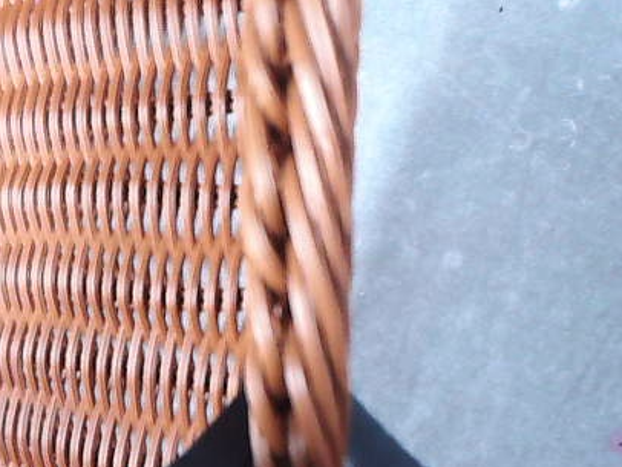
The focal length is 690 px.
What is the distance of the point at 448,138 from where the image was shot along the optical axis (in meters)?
0.42

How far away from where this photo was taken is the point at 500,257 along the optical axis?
0.38 m

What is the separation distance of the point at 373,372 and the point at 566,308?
4.16 inches

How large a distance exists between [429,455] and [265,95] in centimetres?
29.3

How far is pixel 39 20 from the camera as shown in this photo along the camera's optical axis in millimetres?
209

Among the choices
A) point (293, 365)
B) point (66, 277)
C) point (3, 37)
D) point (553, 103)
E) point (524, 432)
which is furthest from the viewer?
point (553, 103)

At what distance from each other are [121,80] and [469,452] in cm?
25.0

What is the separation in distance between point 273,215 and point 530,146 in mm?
338

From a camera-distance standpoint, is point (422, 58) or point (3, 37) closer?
point (3, 37)

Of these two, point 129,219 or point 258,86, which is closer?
point 258,86

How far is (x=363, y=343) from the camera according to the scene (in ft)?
1.26

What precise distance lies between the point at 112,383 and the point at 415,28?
13.90 inches

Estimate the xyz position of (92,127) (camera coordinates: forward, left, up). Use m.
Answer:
(0.195, 0.062, 0.030)

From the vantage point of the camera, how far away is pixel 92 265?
191 mm

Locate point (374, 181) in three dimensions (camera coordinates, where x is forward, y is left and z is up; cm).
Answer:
(42.6, -3.9, 3.2)

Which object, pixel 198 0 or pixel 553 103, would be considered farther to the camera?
pixel 553 103

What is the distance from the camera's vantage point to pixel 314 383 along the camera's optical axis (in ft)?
0.29

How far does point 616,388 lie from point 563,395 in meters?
0.02

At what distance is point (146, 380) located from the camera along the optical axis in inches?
7.04

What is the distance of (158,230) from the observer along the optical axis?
0.18 metres

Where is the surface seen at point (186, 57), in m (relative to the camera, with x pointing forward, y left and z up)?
(0.180, 0.032, 0.046)

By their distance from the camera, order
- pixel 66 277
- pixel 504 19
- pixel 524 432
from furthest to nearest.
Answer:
pixel 504 19 > pixel 524 432 > pixel 66 277

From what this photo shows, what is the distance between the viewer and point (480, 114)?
421mm
